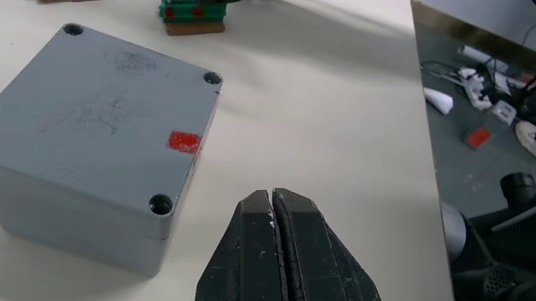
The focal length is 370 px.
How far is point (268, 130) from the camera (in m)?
0.22
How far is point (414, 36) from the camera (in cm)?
34.6
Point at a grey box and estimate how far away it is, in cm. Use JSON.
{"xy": [79, 158], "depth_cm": 11.5}
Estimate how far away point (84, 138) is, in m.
0.12
